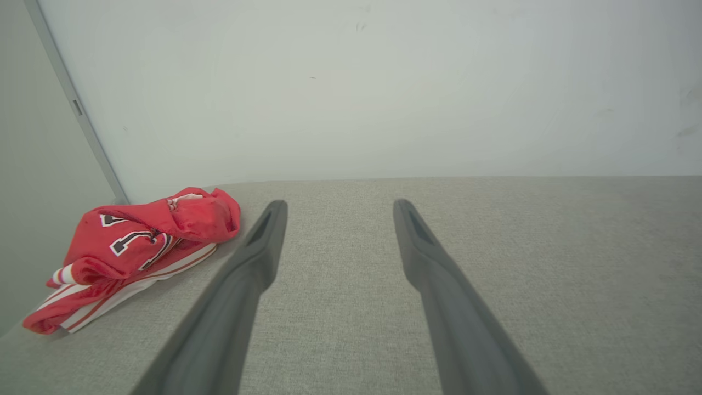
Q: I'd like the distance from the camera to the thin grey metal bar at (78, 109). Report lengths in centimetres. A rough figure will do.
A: Approximately 64 cm
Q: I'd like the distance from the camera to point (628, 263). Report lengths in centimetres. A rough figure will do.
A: Approximately 25 cm
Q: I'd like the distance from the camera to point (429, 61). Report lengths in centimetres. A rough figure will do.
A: Approximately 55 cm
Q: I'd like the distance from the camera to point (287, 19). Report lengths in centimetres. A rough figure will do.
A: Approximately 54 cm
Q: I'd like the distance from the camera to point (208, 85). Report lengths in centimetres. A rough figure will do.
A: Approximately 61 cm
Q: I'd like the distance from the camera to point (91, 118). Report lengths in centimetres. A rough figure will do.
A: Approximately 67 cm
